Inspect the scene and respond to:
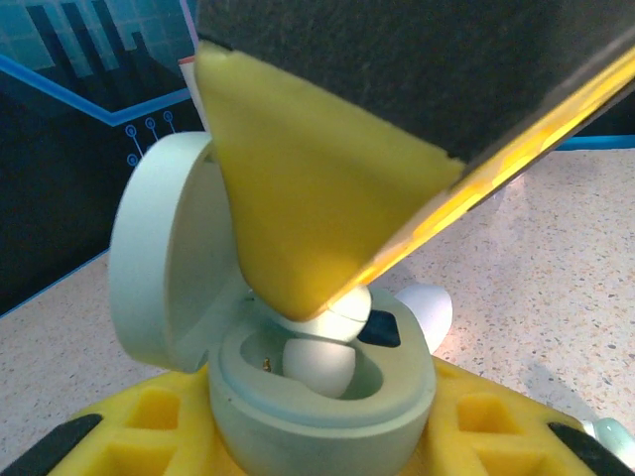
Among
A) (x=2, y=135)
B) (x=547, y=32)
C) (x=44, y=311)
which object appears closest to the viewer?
(x=547, y=32)

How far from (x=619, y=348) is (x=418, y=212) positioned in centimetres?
27.0

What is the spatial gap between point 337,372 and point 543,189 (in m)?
0.434

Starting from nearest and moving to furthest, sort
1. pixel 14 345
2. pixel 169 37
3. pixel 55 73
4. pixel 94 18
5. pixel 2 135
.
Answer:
pixel 14 345 < pixel 2 135 < pixel 55 73 < pixel 94 18 < pixel 169 37

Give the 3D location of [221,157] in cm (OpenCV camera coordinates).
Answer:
(-1.3, -1.1, 5.1)

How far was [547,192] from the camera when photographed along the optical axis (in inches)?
16.06

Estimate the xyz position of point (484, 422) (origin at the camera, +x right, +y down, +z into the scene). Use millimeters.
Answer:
(29, 32, 67)

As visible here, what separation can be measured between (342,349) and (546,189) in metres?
0.432

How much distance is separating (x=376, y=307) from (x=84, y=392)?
12.06 inches

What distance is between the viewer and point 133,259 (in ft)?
0.160

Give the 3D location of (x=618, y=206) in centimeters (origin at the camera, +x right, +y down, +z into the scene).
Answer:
(28.3, -2.9, 35.8)

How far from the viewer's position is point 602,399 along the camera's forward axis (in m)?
0.207

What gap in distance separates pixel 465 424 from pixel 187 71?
1.490 feet

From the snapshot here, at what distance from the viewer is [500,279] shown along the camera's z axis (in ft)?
1.009

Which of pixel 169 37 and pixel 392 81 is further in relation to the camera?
pixel 169 37

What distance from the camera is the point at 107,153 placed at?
1.808 feet

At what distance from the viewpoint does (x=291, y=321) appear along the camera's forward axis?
6.3cm

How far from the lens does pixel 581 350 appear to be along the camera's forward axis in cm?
23.6

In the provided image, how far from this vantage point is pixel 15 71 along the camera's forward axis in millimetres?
451

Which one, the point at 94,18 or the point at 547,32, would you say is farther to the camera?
the point at 94,18

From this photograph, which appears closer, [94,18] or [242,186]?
[242,186]

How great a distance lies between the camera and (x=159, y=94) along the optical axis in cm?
61.1
